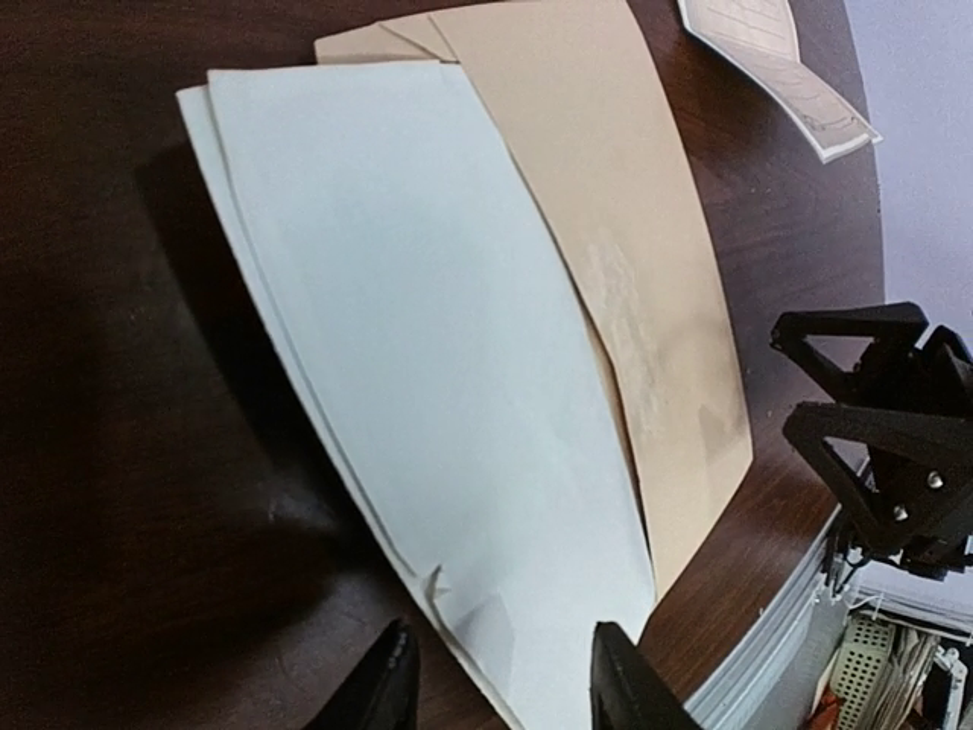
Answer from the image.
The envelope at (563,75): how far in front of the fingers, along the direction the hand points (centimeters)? 9.4 centimeters
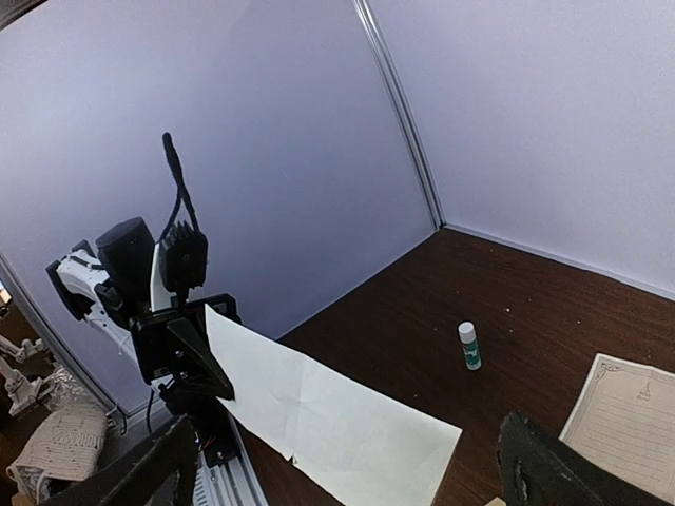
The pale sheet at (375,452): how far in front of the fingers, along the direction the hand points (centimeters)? 4.6 centimeters
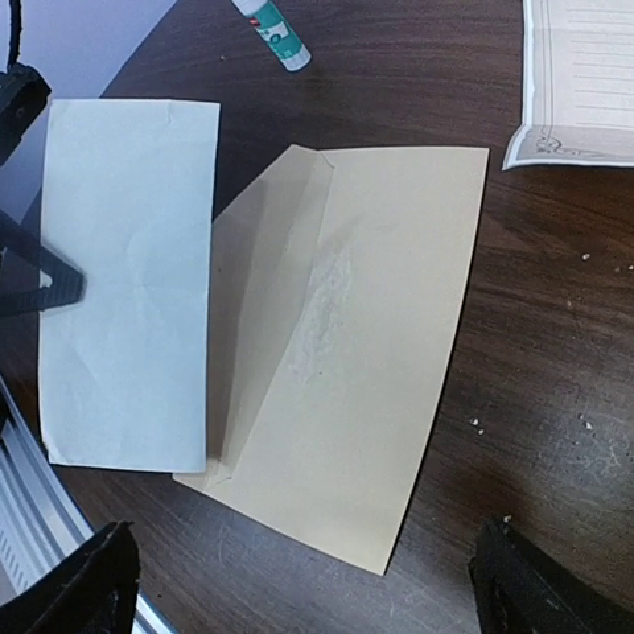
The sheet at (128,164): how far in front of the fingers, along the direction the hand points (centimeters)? 14.8 centimeters
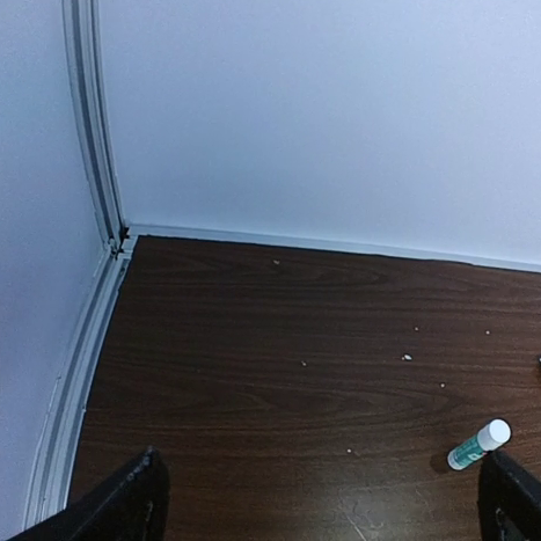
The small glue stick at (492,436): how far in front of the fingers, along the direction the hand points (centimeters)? 15.9 centimeters
